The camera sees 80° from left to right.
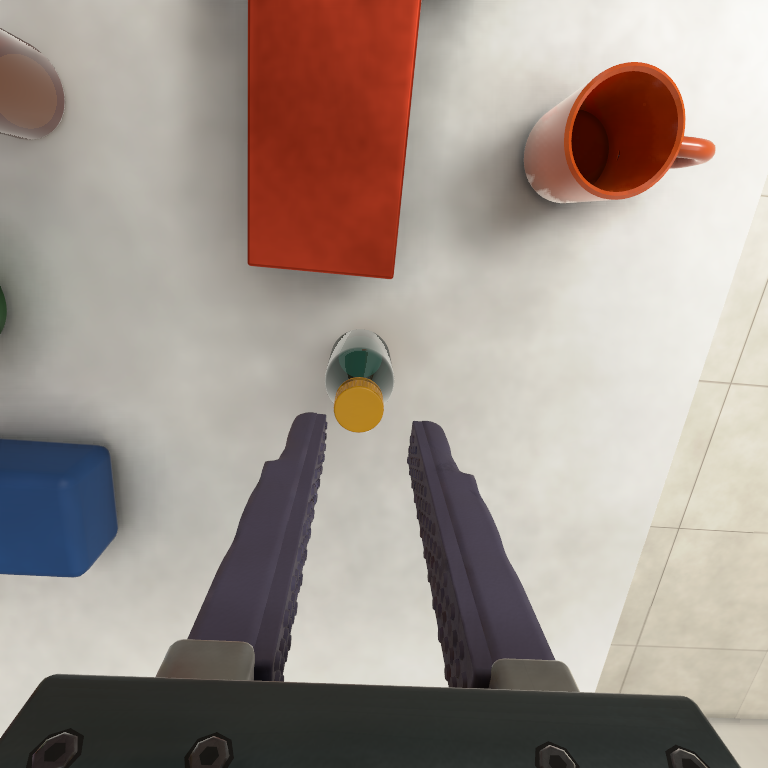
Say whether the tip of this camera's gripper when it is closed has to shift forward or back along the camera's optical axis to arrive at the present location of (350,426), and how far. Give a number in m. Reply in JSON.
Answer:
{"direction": "forward", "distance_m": 0.086}

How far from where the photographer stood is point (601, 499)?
40.7 cm

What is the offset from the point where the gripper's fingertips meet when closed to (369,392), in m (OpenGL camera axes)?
(-0.002, 0.015, -0.080)

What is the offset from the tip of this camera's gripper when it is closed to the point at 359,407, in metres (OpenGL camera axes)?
(-0.008, 0.007, -0.082)

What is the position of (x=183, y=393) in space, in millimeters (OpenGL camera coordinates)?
(-159, -8, -359)

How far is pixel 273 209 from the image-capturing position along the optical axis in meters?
0.266

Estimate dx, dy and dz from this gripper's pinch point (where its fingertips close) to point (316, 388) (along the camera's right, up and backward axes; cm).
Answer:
(-4.8, 1.6, -19.5)

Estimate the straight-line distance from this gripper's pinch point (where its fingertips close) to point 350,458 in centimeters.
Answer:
22.2

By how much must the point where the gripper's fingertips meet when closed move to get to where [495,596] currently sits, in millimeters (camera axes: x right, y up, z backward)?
(27, -20, 82)

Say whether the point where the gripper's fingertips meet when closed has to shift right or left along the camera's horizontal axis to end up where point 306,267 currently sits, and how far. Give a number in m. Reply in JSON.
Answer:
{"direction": "left", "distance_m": 0.041}

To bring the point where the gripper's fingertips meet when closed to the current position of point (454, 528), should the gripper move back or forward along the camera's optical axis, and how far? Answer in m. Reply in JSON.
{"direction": "back", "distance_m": 0.063}

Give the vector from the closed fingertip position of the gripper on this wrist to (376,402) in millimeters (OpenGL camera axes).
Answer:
(2, 10, -82)

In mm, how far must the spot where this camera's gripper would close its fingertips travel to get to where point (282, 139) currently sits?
187

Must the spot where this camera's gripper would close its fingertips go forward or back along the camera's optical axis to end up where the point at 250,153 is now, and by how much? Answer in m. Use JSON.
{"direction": "forward", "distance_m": 0.089}

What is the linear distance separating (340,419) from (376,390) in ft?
0.084

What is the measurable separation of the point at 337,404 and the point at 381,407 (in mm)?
24

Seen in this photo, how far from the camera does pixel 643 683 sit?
5.559ft

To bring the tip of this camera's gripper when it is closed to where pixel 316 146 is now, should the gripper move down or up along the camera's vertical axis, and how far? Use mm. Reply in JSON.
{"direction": "up", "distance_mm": 154}

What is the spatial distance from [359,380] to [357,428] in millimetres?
27

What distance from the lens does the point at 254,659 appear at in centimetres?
6.8
